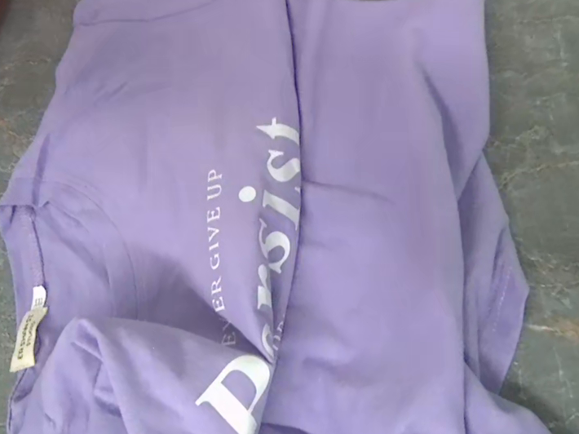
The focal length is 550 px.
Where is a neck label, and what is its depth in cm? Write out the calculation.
Position in the image: (27, 348)
Opposite edges: (21, 370), (40, 286)
Apparent size = √((40 - 21)² + (370 - 286)²) = 86 px
Actual size ≈ 5.4 cm
Distance = focal length × actual size / apparent size = 550 × 5.4 / 86 = 34.5 cm
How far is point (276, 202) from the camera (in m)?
0.34
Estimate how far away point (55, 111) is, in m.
0.42
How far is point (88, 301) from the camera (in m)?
0.36
